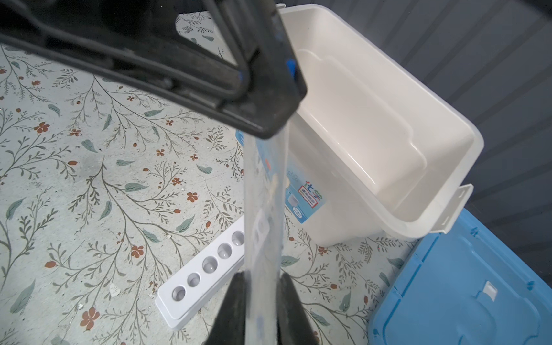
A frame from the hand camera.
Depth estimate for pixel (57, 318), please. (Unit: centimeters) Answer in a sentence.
In this image, the depth of pixel (57, 318) is roughly 22.9 cm.
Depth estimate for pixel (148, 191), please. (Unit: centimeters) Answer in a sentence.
In this image, the depth of pixel (148, 191) is roughly 31.6 cm.
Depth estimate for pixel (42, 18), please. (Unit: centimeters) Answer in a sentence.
In this image, the depth of pixel (42, 18) is roughly 4.6 cm.
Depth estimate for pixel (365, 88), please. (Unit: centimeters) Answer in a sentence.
In this image, the depth of pixel (365, 88) is roughly 38.1 cm.
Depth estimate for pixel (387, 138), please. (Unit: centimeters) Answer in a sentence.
In this image, the depth of pixel (387, 138) is roughly 38.9 cm.
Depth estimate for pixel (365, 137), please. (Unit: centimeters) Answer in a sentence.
In this image, the depth of pixel (365, 137) is roughly 41.7 cm.
